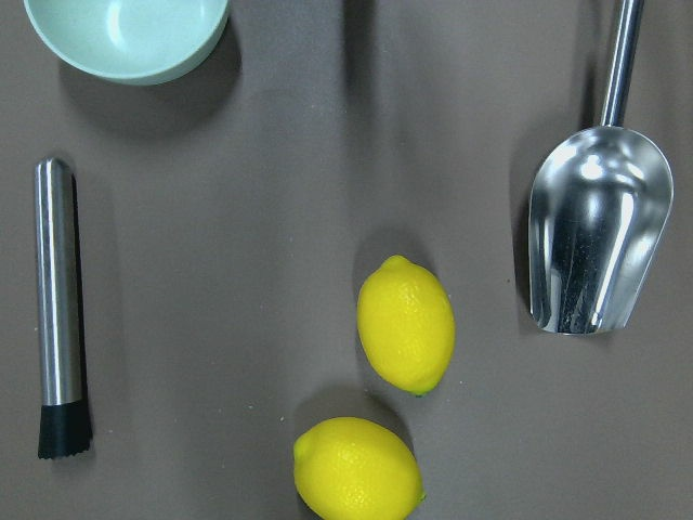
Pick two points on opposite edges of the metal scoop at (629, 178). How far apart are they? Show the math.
True span ~ 8.7 cm
Opposite edges: (554, 150), (671, 194)
Apparent span = sqrt((671 - 554)**2 + (194 - 150)**2) = 125 px
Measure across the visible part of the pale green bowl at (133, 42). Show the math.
True span ~ 10.7 cm
Opposite edges: (44, 42), (216, 42)
Apparent span = 216 - 44 = 172 px
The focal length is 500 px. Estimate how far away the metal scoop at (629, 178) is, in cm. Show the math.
Distance from the camera = focal length * true span / apparent span = 500 * 8.7 / 125 = 34.8 cm
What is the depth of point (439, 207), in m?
0.376
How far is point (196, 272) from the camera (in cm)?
36.9
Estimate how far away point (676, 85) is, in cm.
38.7
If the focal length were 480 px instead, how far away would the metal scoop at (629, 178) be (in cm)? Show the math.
Distance from the camera = focal length * true span / apparent span = 480 * 8.7 / 125 = 33.4 cm
